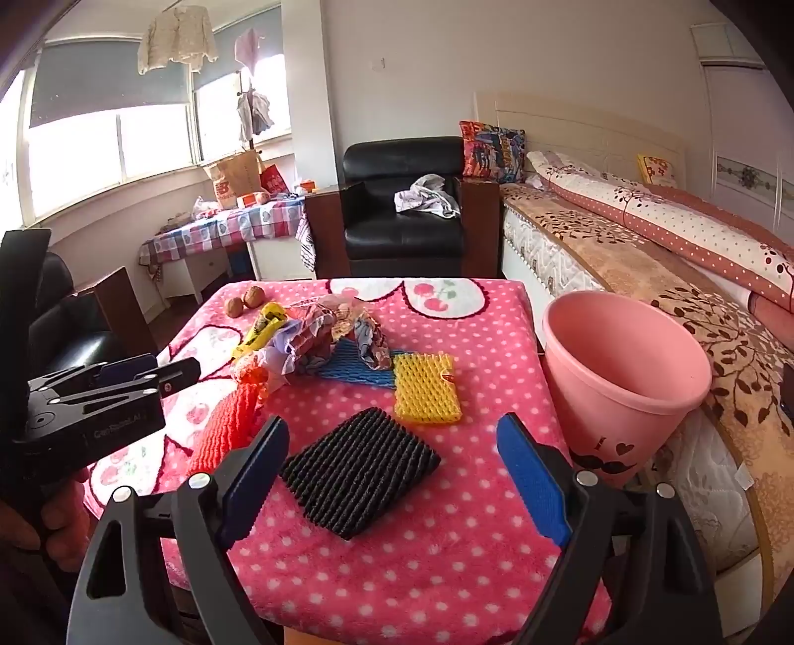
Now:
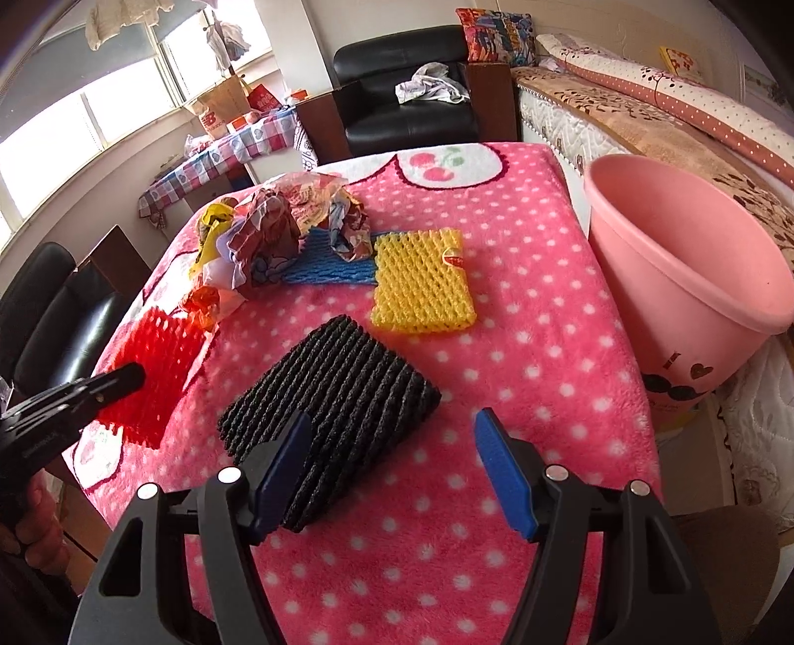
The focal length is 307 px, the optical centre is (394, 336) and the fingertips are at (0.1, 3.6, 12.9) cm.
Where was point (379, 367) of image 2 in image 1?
[404, 440]
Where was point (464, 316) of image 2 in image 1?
[454, 414]
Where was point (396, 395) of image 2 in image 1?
[415, 456]
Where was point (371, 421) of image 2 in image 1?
[400, 471]
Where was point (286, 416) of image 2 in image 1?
[340, 468]
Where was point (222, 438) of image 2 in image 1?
[283, 479]
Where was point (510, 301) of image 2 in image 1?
[483, 406]
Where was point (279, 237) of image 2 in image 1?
[323, 342]
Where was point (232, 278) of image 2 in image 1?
[284, 366]
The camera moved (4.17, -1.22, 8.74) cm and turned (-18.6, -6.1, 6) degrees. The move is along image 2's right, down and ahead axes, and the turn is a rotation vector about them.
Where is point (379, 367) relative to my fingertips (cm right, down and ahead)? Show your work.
Same point in image 1: (404, 440)
Lens distortion: small
With the camera's turn undone = (404, 440) rotated by (18.6, 6.1, -6) degrees = (441, 334)
Parallax in x = 441 - 379 = 62 px
Pixels from centre = 441 - 394 = 47 px
Depth = (focal length * move right - pixels from centre * move ahead) / parallax = (307 * 4.17 - 47 * 8.74) / 62 = (1280.19 - 410.78) / 62 = 869.41 / 62 = 14.0 cm
Right of the camera = (x - centre x) * depth / focal length = (379 - 394) * 14.0 / 307 = -0.7 cm
Down from the camera = (y - centre y) * depth / focal length = (367 - 336) * 14.0 / 307 = 1.4 cm
From the fingertips = (right, down, depth) - fingertips = (-0.7, 1.4, 14.0) - (0.1, 3.6, 12.9) = (-0.8, -2.2, 1.1) cm
Is that point where the fingertips would close? no
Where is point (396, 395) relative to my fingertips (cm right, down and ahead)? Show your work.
Same point in image 1: (415, 456)
Lens distortion: small
With the camera's turn undone = (415, 456) rotated by (18.6, 6.1, -6) degrees = (453, 347)
Parallax in x = 453 - 396 = 57 px
Pixels from centre = 453 - 394 = 59 px
Depth = (focal length * move right - pixels from centre * move ahead) / parallax = (307 * 4.17 - 59 * 8.74) / 57 = (1280.19 - 515.66) / 57 = 764.53 / 57 = 13.4 cm
Right of the camera = (x - centre x) * depth / focal length = (396 - 394) * 13.4 / 307 = 0.1 cm
Down from the camera = (y - centre y) * depth / focal length = (395 - 336) * 13.4 / 307 = 2.6 cm
From the fingertips = (right, down, depth) - fingertips = (0.1, 2.6, 13.4) - (0.1, 3.6, 12.9) = (0.0, -1.0, 0.5) cm
Is that point where the fingertips would close? maybe
